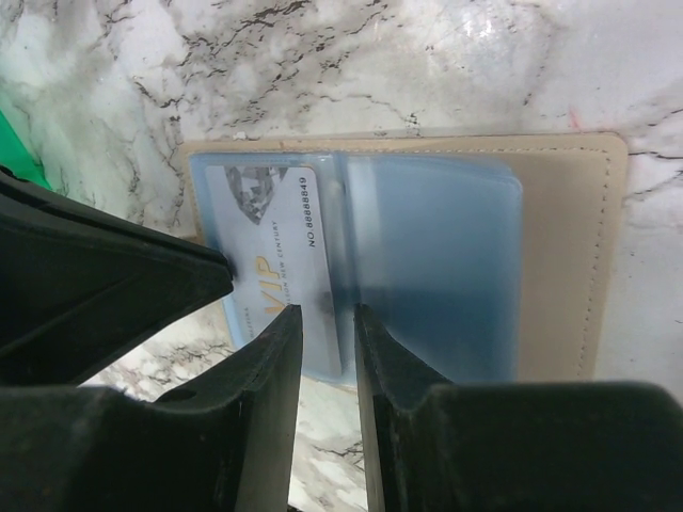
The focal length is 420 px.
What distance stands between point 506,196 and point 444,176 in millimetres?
18

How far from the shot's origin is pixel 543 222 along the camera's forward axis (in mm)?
109

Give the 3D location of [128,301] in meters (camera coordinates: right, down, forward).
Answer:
(-0.078, 0.015, 0.150)

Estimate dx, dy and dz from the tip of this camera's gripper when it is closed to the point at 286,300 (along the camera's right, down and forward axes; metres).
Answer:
(-0.017, -0.003, 0.019)

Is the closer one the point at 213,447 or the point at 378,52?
the point at 213,447

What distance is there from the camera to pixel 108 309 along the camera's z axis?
146 mm

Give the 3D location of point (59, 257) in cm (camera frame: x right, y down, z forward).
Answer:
(-9.1, 0.0, 13.2)

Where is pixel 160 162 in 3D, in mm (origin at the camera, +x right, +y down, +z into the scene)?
(-85, -44, 193)

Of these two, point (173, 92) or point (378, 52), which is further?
point (173, 92)

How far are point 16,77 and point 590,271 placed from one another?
301 mm

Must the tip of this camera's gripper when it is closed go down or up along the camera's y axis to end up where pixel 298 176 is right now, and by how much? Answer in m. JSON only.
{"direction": "up", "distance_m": 0.047}

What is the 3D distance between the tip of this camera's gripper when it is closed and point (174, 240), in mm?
67

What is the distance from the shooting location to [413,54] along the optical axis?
11.2cm

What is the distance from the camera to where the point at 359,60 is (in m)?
0.121

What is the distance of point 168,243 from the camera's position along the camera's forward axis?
15.8 centimetres

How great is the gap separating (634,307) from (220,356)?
19.5 centimetres

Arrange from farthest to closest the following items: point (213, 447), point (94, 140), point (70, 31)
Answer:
point (94, 140)
point (70, 31)
point (213, 447)

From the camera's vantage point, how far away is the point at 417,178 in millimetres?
116

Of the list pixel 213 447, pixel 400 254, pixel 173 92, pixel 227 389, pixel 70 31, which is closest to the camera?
pixel 213 447

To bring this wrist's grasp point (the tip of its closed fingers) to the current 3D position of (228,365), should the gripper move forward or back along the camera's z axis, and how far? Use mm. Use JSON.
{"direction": "back", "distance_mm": 58}

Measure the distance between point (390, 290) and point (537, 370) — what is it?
0.168ft

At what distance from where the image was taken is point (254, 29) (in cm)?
13.7

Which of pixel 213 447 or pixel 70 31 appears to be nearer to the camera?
pixel 213 447

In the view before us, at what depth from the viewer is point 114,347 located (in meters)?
0.149

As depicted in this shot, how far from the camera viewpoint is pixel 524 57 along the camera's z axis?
9.8 cm

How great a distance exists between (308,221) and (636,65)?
98 mm

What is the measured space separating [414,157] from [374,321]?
1.89 inches
